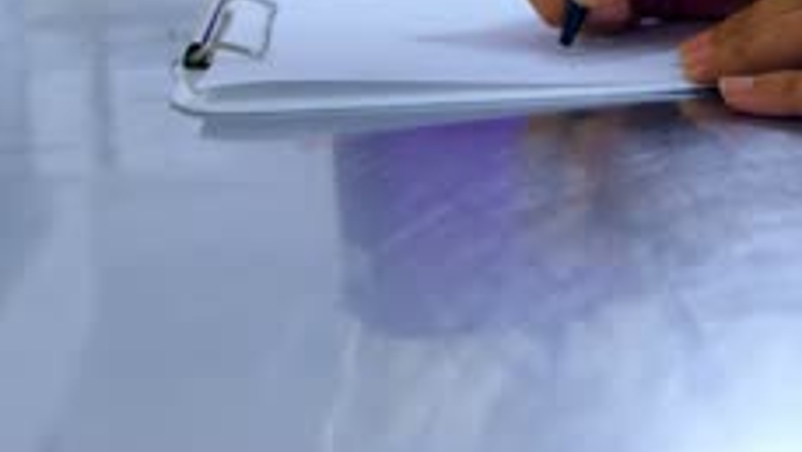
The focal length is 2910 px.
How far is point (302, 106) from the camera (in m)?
0.95
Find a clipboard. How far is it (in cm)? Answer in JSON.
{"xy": [411, 54], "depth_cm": 100.9}
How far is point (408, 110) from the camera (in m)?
0.95
